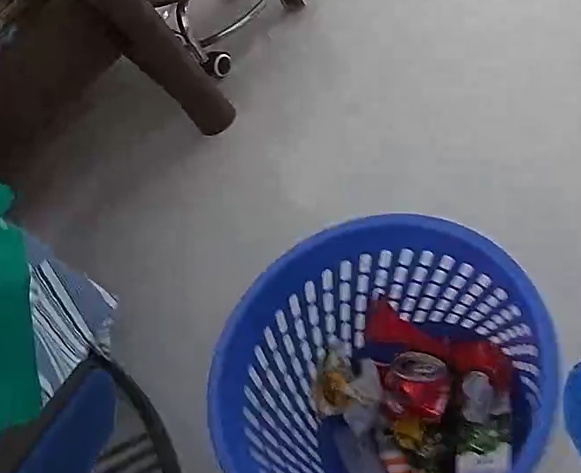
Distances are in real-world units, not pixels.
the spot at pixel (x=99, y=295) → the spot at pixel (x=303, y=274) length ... 16.2 inches
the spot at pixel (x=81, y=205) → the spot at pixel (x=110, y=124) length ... 8.3 inches
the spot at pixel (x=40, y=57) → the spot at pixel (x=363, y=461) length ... 37.4 inches
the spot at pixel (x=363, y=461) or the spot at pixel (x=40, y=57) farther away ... the spot at pixel (x=40, y=57)
